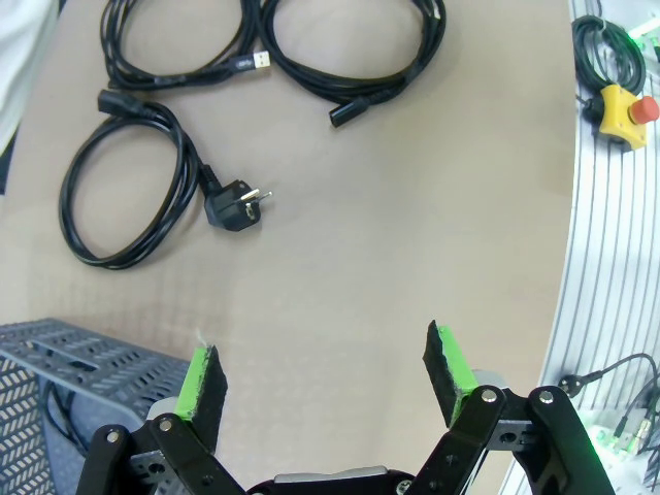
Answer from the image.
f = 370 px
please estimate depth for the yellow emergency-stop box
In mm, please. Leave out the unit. 389
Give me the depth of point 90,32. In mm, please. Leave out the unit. 303
